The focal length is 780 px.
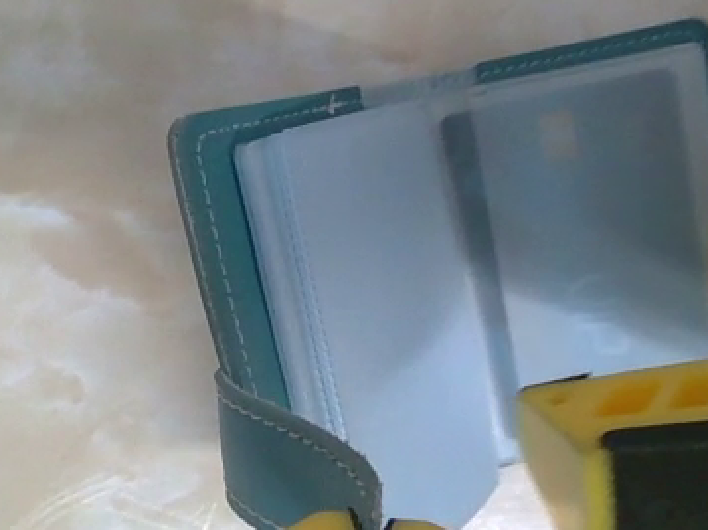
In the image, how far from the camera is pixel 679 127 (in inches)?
6.45

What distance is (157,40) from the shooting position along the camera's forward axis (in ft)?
0.566

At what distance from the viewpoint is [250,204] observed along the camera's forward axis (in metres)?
0.141

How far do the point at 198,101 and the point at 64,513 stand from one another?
0.099 metres

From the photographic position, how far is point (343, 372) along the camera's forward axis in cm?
15.4

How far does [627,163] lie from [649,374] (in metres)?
0.058

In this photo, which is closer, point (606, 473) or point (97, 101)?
point (606, 473)

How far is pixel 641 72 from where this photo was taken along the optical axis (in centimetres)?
16.2

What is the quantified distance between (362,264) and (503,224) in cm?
3.9

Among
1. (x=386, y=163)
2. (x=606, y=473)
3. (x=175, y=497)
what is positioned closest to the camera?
(x=606, y=473)

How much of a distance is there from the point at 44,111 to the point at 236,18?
4.7 centimetres

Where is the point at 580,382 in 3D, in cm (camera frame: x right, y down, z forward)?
(4.0, 2.1, 13.7)

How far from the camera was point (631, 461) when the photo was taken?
10.8 cm

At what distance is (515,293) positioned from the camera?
18.0cm

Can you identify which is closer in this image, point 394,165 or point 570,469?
point 570,469

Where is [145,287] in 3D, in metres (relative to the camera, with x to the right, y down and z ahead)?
(-0.047, 0.005, 0.177)

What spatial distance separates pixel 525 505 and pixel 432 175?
0.325ft

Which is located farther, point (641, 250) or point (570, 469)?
point (641, 250)

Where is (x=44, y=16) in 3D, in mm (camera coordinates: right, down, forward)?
(-65, -52, 166)

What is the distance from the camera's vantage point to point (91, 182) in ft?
0.564

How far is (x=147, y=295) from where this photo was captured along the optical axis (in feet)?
0.583

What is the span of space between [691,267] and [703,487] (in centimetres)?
7.8

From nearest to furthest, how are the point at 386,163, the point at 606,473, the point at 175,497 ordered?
the point at 606,473, the point at 386,163, the point at 175,497
